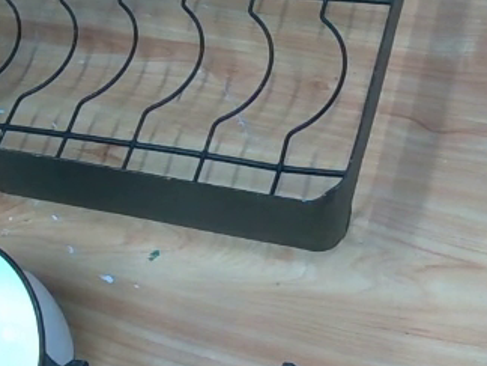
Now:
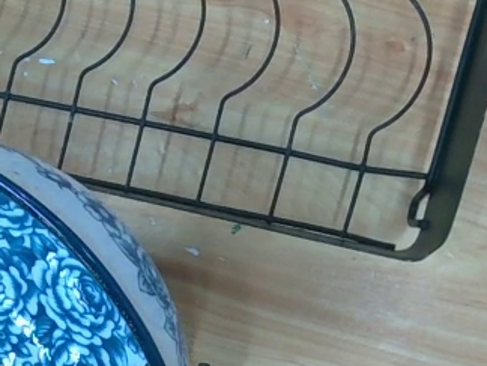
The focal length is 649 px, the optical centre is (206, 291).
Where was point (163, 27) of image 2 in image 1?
[103, 76]
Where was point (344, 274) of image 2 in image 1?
[268, 301]
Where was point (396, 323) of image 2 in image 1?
[326, 355]
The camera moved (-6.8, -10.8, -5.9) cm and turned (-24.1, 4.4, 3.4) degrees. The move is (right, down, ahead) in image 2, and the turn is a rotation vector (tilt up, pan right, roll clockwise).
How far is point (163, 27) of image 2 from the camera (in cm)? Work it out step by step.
In image 1: (103, 76)
Lens distortion: small
Without the rotation = (103, 76) rotated by (24.1, -4.4, -3.4) degrees = (-13, -300)
Parallax in y = -300 - 27 = -327 px
Pixels from centre = -300 - 291 = -591 px
Depth = (focal length * move down - pixels from centre * move ahead) / parallax = (649 * (-10.8) - (-591) * (-5.9)) / (-327) = (-7009.2 - 3486.9) / (-327) = -10496.1 / (-327) = 32.1 cm
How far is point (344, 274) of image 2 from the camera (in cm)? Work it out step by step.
In image 1: (268, 301)
Lens distortion: small
Without the rotation = (268, 301) rotated by (24.1, -4.4, -3.4) degrees = (212, 11)
Parallax in y = 11 - 274 = -263 px
Pixels from centre = 11 - 291 = -280 px
Depth = (focal length * move down - pixels from centre * move ahead) / parallax = (649 * (-10.8) - (-280) * (-5.9)) / (-263) = (-7009.2 - 1652) / (-263) = -8661.2 / (-263) = 32.9 cm
